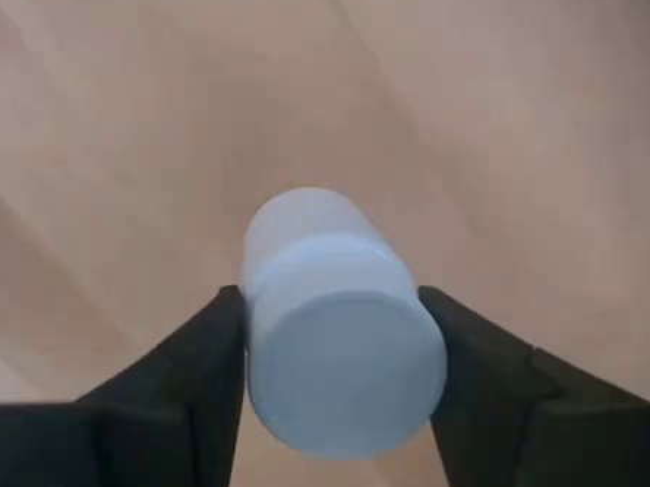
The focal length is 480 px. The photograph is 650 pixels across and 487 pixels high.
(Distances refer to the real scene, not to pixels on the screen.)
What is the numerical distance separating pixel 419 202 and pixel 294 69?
7.7 cm

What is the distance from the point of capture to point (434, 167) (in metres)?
0.208

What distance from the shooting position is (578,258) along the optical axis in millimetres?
231

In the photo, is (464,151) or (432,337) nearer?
(432,337)

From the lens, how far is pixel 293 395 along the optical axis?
0.083 meters

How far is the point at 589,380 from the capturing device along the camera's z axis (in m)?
0.069

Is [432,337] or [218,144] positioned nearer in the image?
[432,337]

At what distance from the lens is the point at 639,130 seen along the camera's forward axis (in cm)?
21.8

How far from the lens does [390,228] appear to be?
212 mm

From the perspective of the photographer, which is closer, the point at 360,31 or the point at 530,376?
the point at 530,376

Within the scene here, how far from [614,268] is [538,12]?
0.399 feet

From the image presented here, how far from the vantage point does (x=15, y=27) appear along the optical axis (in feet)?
0.546

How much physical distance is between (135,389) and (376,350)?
41 mm

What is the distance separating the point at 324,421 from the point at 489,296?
162 millimetres

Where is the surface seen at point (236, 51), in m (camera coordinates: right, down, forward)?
(-0.035, -0.075, 0.182)

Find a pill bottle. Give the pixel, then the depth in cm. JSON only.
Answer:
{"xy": [337, 341], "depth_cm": 8.2}

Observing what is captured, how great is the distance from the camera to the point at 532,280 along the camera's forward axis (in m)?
0.230

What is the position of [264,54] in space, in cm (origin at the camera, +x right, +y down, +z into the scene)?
(-2.4, -7.4, 18.4)
